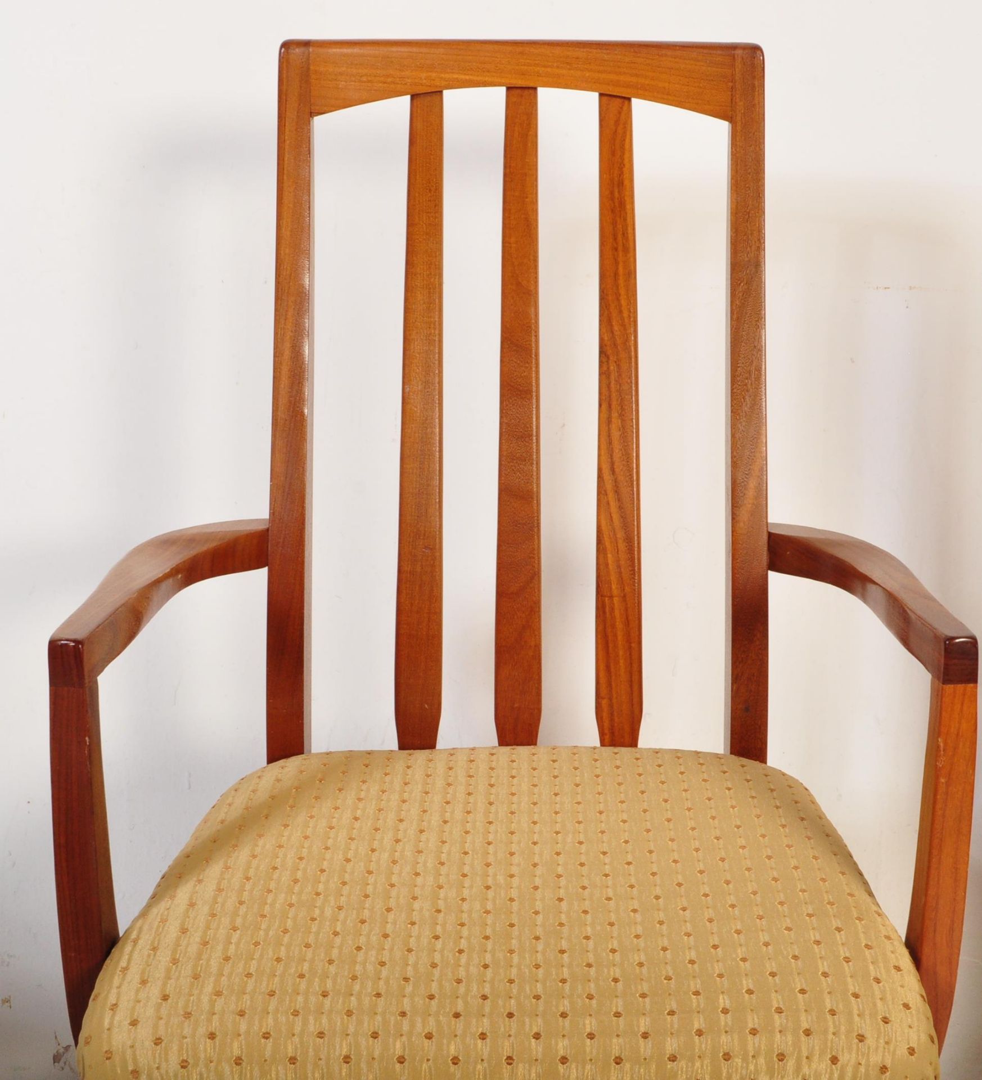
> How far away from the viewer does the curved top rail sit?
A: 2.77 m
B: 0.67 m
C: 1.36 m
C: 1.36 m
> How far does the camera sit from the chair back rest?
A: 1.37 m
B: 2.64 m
A: 1.37 m
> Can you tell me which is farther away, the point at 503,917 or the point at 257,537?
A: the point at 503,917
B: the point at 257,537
B: the point at 257,537
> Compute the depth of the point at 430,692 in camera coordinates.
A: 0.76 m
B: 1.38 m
B: 1.38 m
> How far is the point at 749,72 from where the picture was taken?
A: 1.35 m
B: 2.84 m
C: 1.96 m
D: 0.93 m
A: 1.35 m
